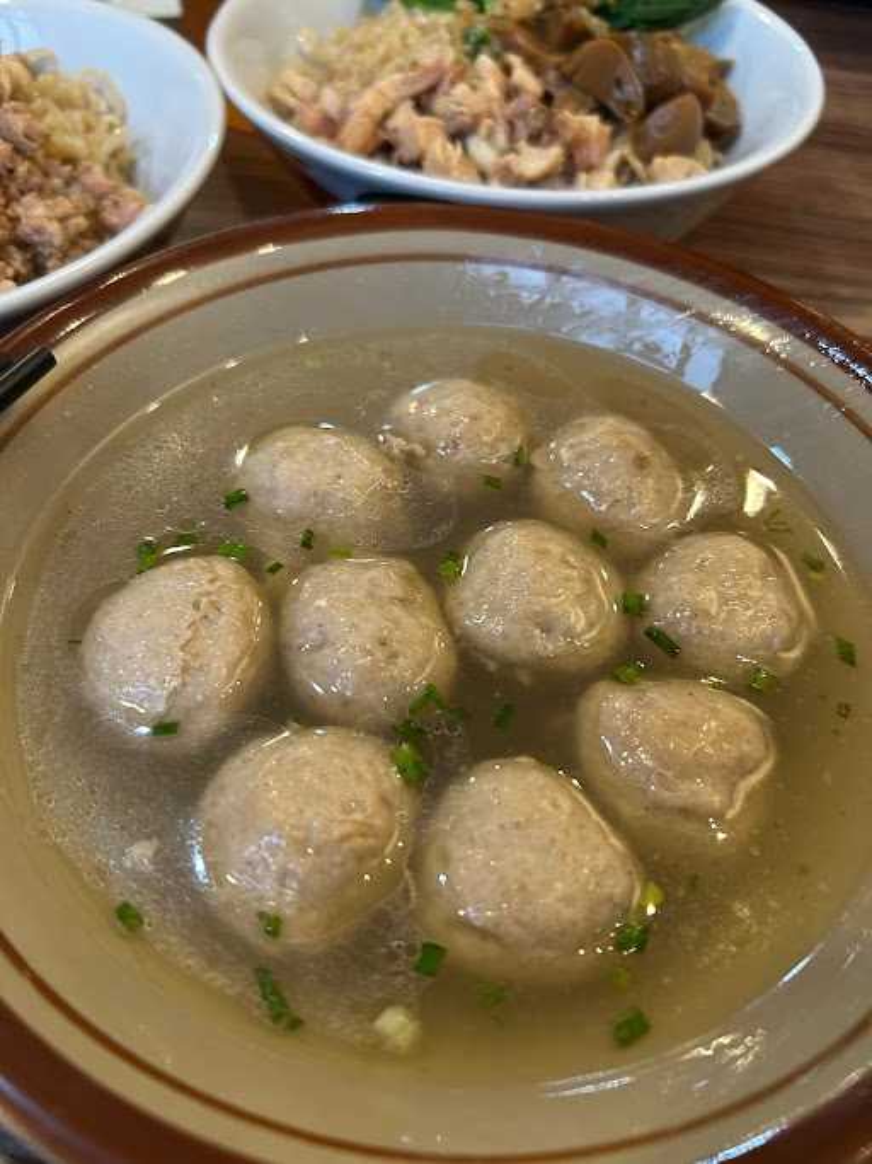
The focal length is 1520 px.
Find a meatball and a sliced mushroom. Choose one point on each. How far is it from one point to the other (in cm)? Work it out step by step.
Meatball: at (522, 875), depth ~ 26.3 cm
Sliced mushroom: at (608, 77), depth ~ 41.1 cm
Gap in the image plane ~ 19.0 cm
Depth gap = 41.1 - 26.3 = 14.8 cm
Straight-line distance = sqrt(gap in the image plane**2 + depth gap**2) = sqrt(19.0**2 + 14.8**2) = 24.1 cm
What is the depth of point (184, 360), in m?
0.325
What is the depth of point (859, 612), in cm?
30.7
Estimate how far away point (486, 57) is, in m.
0.417
